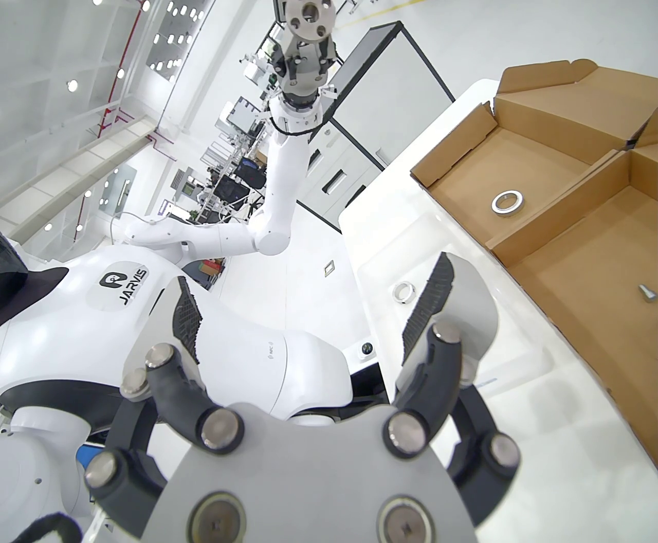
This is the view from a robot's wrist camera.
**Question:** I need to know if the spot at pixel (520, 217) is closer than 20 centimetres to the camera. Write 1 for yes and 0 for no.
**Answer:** 0

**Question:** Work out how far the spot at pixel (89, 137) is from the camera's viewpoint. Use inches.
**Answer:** 186.9 inches

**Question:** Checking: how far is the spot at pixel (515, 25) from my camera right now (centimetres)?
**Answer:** 160.1 centimetres

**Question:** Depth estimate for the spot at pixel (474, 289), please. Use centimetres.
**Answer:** 7.9 centimetres

